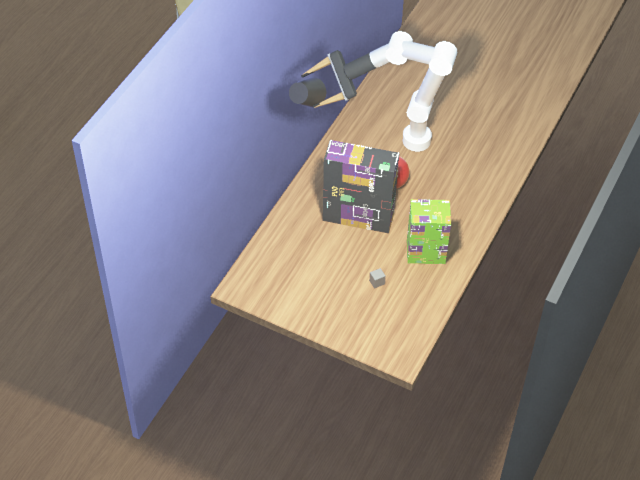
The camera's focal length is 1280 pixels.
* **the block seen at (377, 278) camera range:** 288 cm
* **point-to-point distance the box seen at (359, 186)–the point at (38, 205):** 162 cm
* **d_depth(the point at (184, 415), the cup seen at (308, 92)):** 57 cm
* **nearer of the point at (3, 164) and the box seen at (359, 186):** the box seen at (359, 186)
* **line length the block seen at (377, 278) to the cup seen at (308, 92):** 53 cm
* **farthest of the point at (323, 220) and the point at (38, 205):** the point at (38, 205)
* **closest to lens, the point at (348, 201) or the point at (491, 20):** the point at (348, 201)
